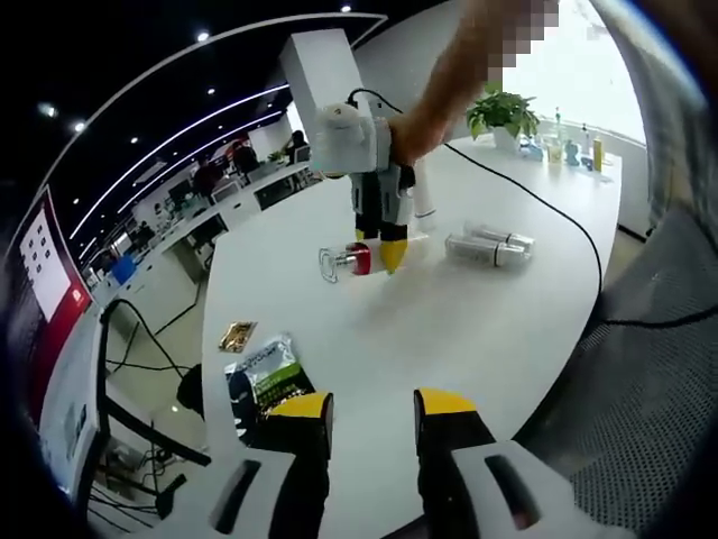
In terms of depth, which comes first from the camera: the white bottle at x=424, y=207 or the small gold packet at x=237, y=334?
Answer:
I'd say the small gold packet.
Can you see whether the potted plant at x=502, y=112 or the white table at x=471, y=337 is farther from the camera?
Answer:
The potted plant is the more distant one.
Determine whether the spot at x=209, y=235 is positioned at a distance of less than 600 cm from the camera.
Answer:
yep
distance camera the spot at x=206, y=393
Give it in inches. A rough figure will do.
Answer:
About 10 in.
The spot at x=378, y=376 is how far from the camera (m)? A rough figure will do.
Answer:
The depth is 0.23 m.
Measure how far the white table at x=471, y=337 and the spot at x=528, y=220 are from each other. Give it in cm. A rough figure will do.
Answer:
They're about 30 cm apart.
